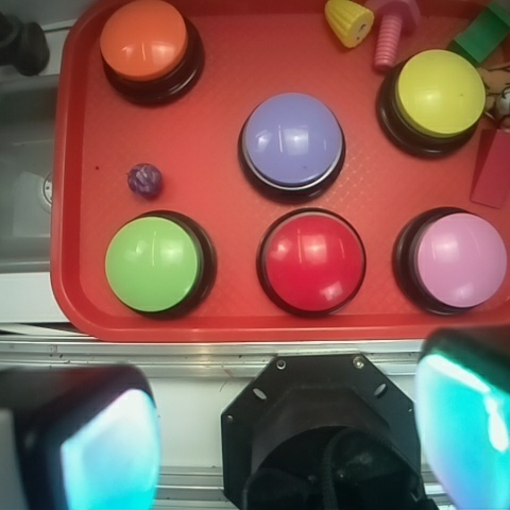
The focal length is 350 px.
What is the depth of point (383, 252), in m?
0.290
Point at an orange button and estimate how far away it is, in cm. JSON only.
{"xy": [143, 37], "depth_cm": 25.8}
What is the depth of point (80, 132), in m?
0.287
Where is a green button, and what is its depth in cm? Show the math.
Pixel: (154, 265)
Opposite edges: (118, 298), (185, 231)
Span in pixels = sqrt((185 - 118)^2 + (298 - 231)^2) = 95 px
Real span ≈ 7.1 cm
Distance from the camera = focal length * real span / span in pixels = 350 * 7.1 / 95 = 26.2 cm
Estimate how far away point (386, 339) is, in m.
0.280
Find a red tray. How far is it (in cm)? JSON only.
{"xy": [233, 64], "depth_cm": 29.5}
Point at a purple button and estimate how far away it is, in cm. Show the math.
Pixel: (291, 142)
Opposite edges: (262, 103), (322, 182)
Span in pixels = sqrt((322 - 262)^2 + (182 - 103)^2) = 99 px
Real span ≈ 7.4 cm
Distance from the camera = focal length * real span / span in pixels = 350 * 7.4 / 99 = 26.2 cm
